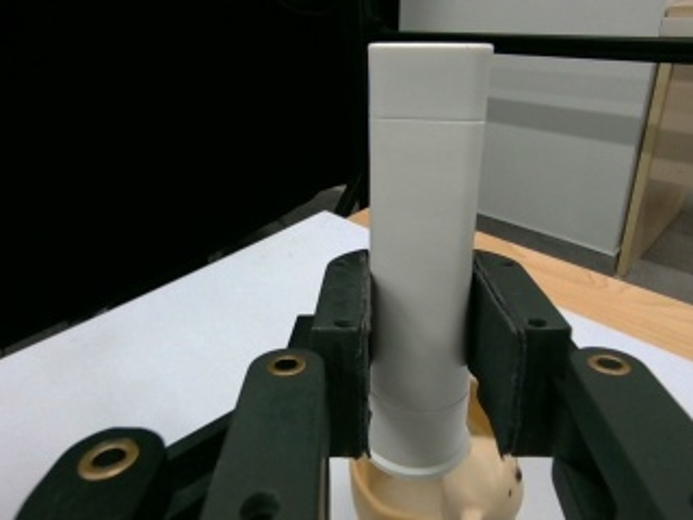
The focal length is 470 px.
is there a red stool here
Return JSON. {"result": false}
